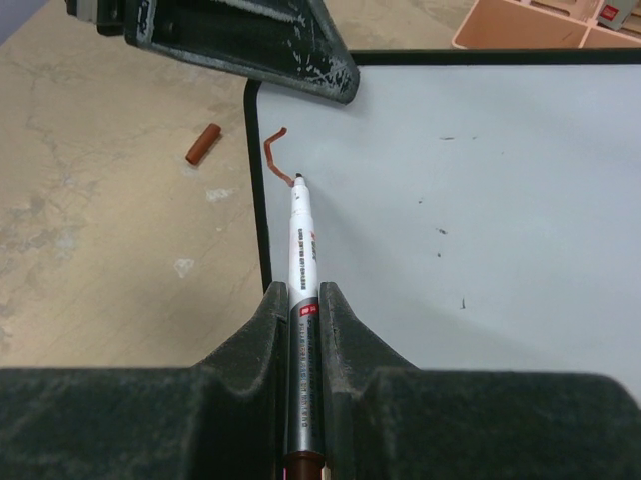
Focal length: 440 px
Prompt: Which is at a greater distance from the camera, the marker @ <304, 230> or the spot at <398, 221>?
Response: The spot at <398, 221> is the more distant one.

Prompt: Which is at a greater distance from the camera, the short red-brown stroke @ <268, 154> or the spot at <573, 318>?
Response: The spot at <573, 318> is the more distant one.

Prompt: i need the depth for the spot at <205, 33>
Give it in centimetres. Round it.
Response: 16 cm.

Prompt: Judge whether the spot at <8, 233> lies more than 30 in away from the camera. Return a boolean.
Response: False

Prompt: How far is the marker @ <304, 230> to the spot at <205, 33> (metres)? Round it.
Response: It comes to 0.08 m.

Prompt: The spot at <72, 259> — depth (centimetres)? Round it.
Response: That's 36 cm.

